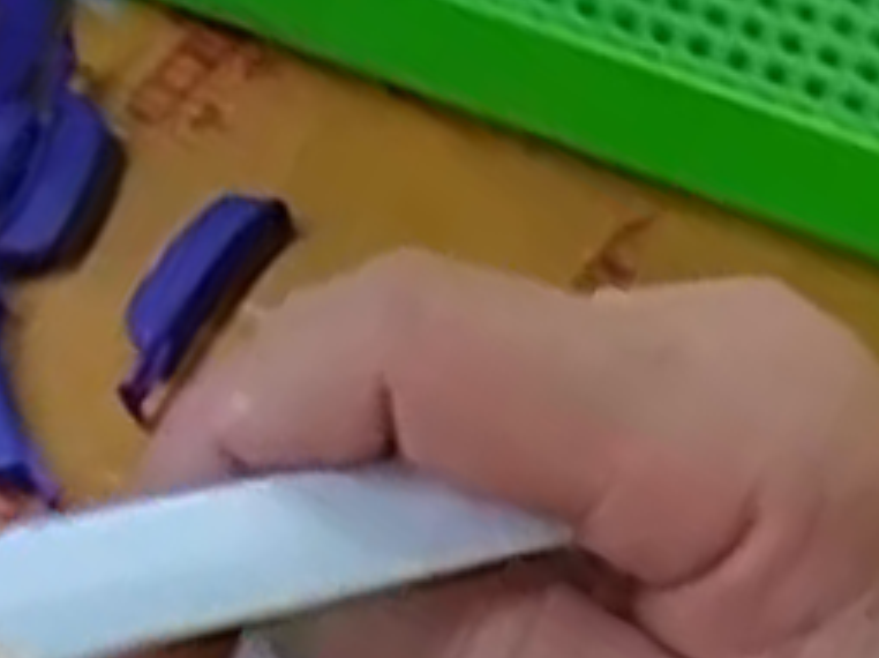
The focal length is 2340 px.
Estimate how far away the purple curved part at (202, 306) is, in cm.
37.7
